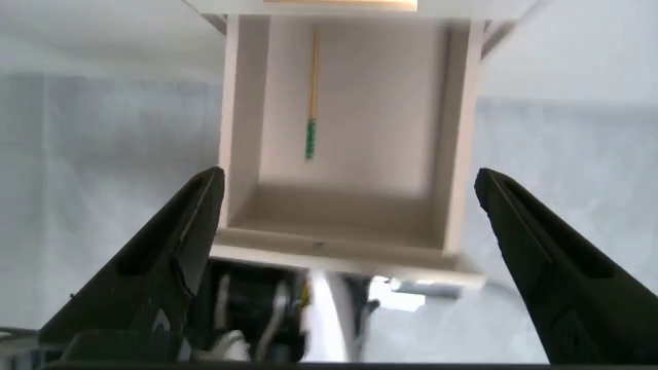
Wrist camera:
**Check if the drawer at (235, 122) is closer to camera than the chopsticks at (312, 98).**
yes

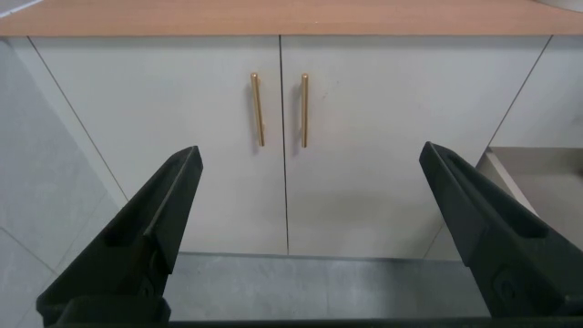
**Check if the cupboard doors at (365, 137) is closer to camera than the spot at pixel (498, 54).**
no

